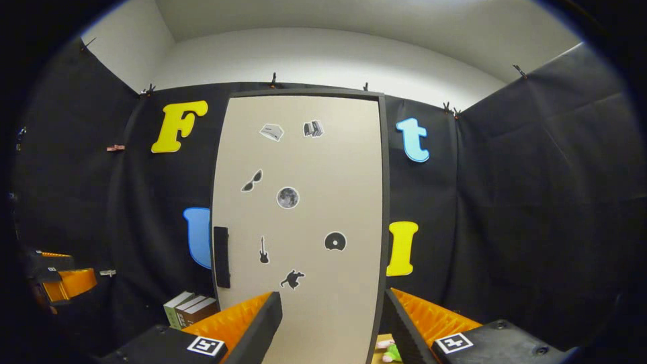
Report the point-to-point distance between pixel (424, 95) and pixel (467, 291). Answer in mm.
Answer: approx 1310 millimetres
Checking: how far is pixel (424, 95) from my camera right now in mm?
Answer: 1156 millimetres.
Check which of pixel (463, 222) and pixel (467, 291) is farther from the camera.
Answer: That's pixel (463, 222).
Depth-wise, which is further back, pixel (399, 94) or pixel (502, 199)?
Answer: Pixel (399, 94) is further.
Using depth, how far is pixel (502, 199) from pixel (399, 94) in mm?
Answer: ~842 millimetres
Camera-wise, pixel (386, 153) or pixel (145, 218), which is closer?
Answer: Should be pixel (386, 153).
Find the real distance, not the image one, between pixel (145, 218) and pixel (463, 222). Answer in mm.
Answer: It comes to 1451 millimetres.
